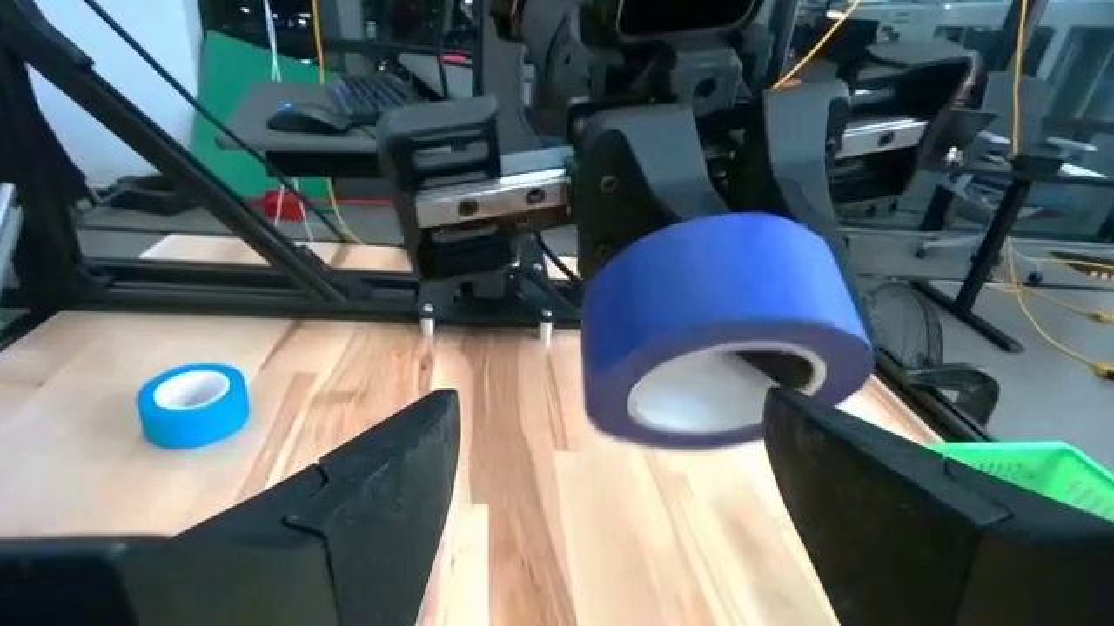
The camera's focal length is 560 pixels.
How much is the width of the blue tape roll located at (721,289)? Give it in millimetres. Number only.
56
What is the distance between the camera and the blue tape roll located at (721,289)? Give it in millimetres. Number only.
101
